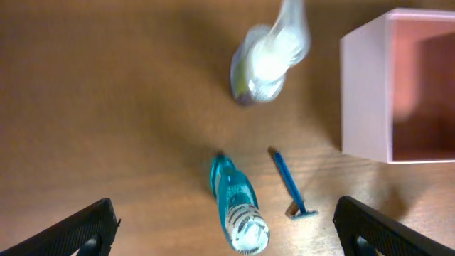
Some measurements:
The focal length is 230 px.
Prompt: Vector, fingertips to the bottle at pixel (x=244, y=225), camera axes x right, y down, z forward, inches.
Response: (0.5, 1.6, 3.3)

